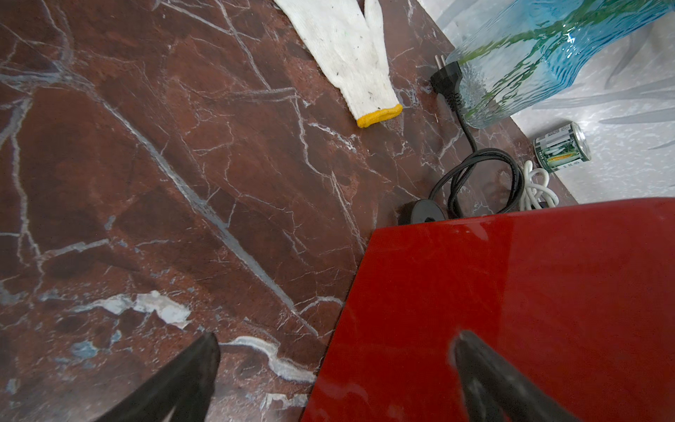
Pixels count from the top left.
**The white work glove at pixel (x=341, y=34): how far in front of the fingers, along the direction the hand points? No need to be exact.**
Roughly 24 cm

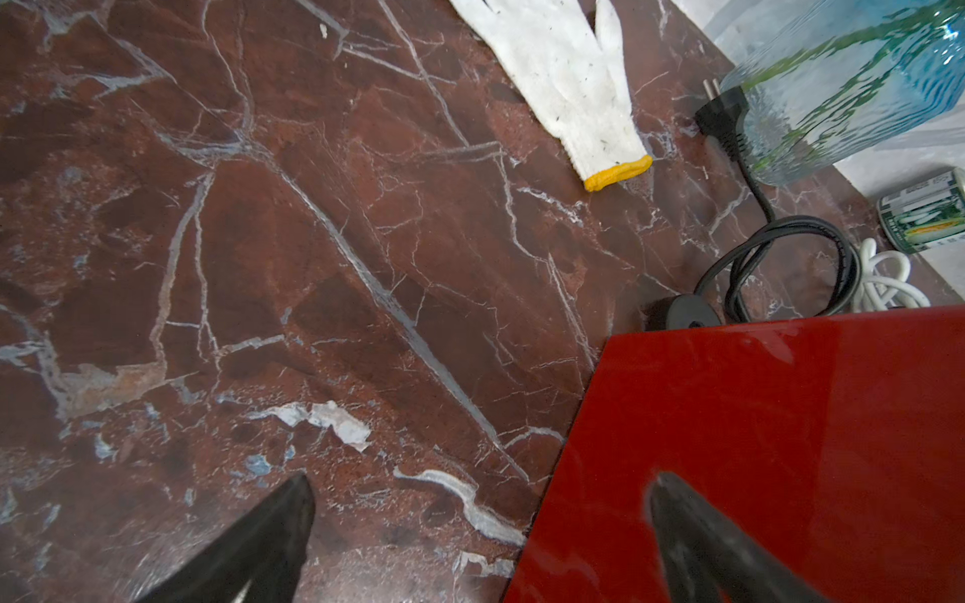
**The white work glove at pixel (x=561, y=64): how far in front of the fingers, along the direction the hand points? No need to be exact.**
Roughly 24 cm

